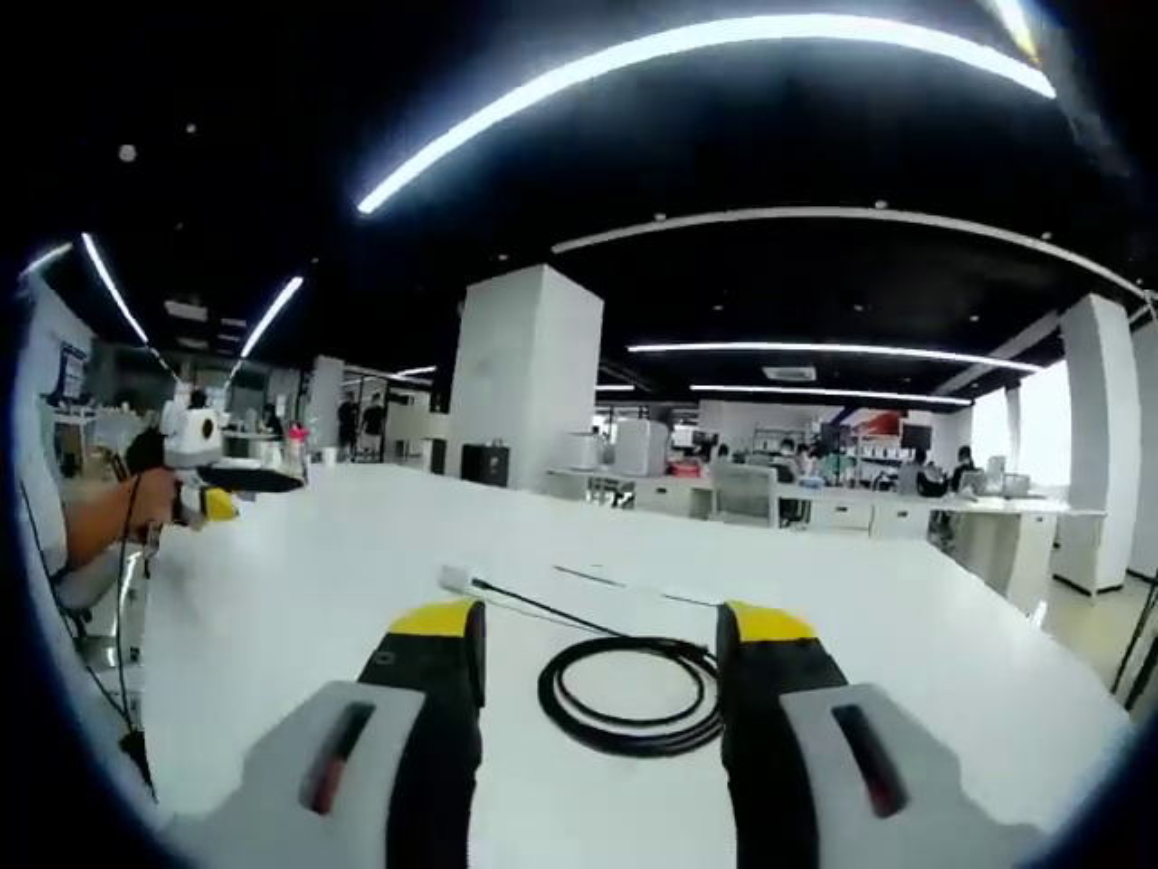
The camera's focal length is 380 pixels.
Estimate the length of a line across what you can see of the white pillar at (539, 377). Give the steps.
Physical span ≈ 147.0 cm
Opposite edges: (454, 368), (594, 384)
Apparent span = √((594 − 454)² + (384 − 368)²) = 141 px
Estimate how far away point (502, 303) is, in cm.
349.5
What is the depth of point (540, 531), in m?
0.838
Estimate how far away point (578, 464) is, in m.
3.097
